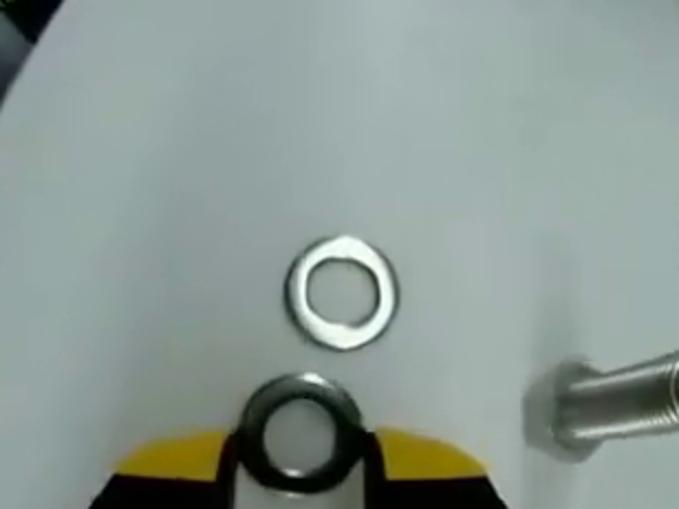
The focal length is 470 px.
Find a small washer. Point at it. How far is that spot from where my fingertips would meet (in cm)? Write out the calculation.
Where the fingertips would meet: at (299, 444), depth ≈ 12.5 cm
Small washer: at (345, 247), depth ≈ 15.0 cm
Ahead = object depth − fingertip depth = 15.0 − 12.5 = 2.5 cm
Right of the fingertips ≈ 1.5 cm
Down from the fingertips ≈ -5.6 cm
Distance = √(ahead² + right² + down²) = √(2.5² + 1.5² + (-5.6)²) = 6.3 cm
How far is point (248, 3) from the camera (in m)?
0.201
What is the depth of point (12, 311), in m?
0.142
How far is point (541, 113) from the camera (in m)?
0.176
